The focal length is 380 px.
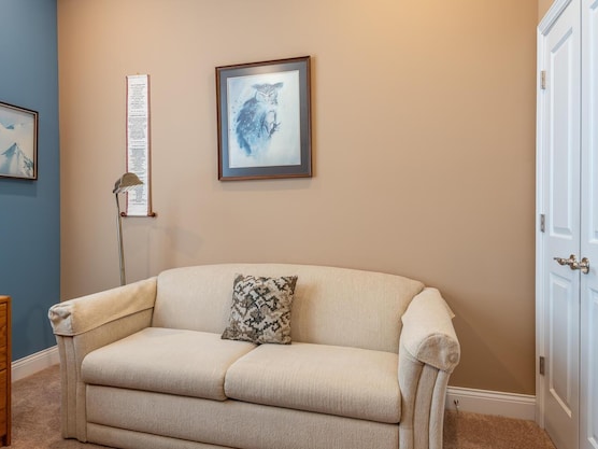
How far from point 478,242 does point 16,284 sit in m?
3.13

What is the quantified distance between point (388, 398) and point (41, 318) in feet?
8.86

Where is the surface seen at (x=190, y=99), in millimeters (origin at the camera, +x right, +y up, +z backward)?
(-791, 911, -2750)

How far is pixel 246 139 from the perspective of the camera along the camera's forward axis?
103 inches

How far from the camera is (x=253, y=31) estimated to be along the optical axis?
2.60m

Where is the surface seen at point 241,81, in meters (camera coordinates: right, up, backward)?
(-0.40, 0.98, -2.60)

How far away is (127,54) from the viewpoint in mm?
2873

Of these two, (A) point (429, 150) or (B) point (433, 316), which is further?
(A) point (429, 150)

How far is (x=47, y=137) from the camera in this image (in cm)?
292

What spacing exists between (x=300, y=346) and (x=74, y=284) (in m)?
2.06

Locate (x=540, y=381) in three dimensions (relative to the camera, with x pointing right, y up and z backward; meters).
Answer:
(1.32, -0.86, -2.10)

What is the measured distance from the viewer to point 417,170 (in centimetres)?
233

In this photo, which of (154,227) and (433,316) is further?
(154,227)

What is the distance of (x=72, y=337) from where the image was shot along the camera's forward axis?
191cm

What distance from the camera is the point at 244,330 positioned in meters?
2.10

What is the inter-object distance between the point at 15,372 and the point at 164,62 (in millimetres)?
2448

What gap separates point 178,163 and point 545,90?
7.69 feet

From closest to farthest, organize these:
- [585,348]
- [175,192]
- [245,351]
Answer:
[585,348], [245,351], [175,192]

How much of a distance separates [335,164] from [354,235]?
479 millimetres

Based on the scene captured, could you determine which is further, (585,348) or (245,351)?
(245,351)

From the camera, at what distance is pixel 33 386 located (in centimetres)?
255

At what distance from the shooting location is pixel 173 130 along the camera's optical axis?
279 centimetres

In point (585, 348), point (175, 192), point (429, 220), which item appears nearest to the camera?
point (585, 348)
